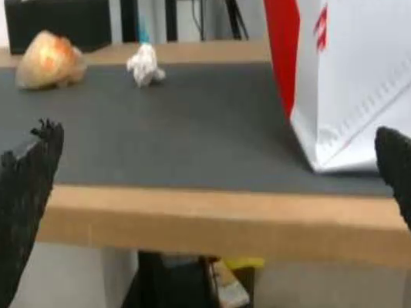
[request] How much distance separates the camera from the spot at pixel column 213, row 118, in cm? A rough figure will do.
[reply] About 40 cm
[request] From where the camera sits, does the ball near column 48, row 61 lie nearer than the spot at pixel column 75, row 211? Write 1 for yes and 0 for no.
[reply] 0
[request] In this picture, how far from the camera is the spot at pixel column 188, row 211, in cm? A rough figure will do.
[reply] About 24 cm
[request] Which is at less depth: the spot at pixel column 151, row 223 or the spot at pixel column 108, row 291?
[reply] The spot at pixel column 151, row 223
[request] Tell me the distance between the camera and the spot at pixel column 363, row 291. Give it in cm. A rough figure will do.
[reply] About 143 cm
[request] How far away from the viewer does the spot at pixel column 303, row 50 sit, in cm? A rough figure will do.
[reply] About 27 cm
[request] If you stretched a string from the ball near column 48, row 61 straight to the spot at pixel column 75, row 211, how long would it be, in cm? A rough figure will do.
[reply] About 32 cm
